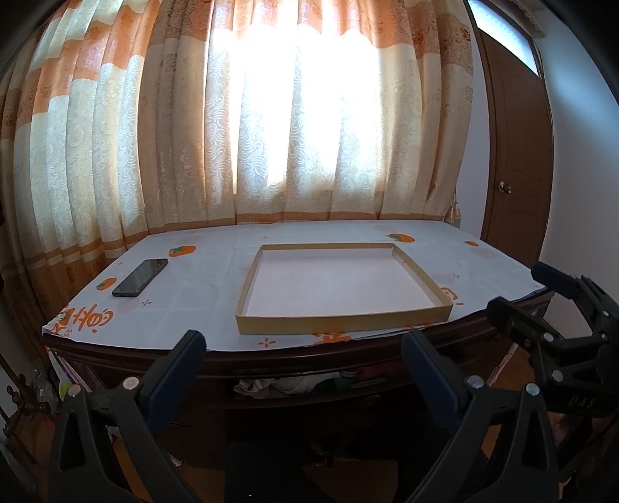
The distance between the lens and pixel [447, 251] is 54.1 centimeters.
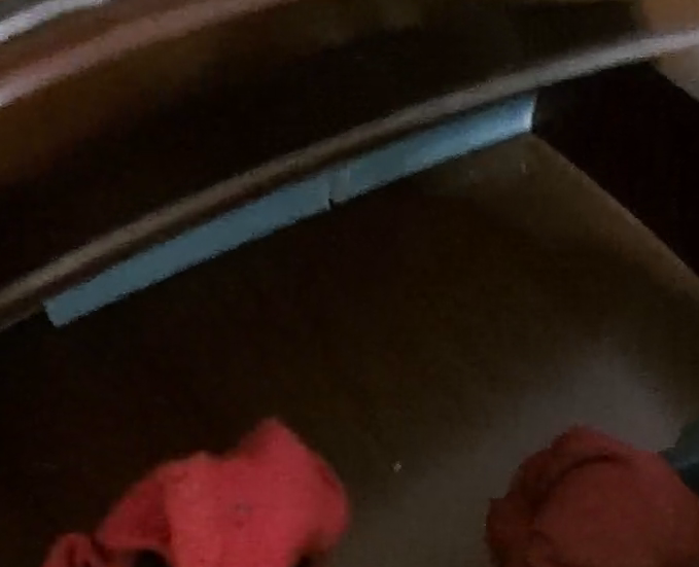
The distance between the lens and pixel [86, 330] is 26.3 centimeters.
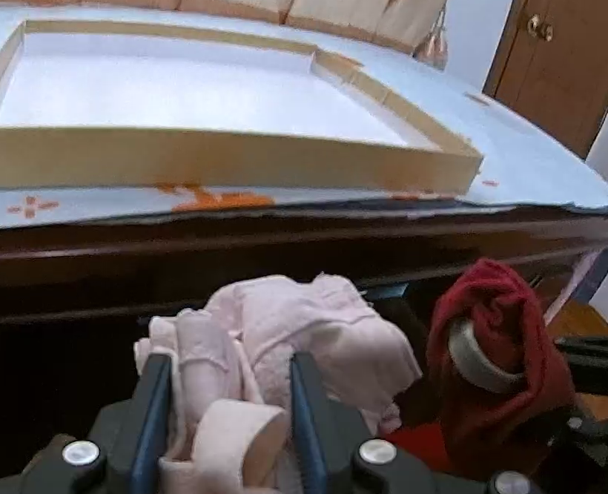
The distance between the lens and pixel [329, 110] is 37.5 centimeters.
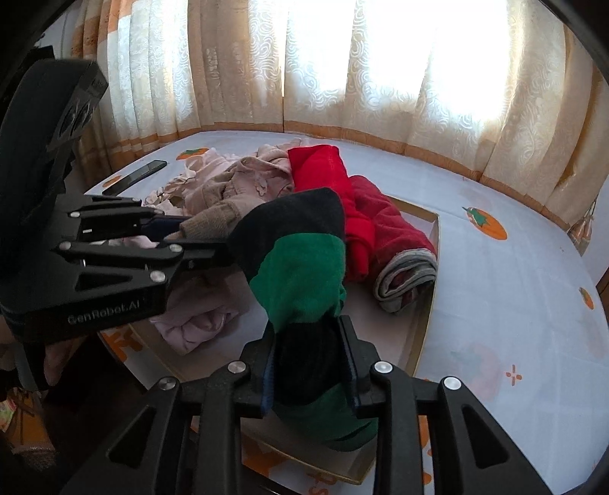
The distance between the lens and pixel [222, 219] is 13.6 centimeters.
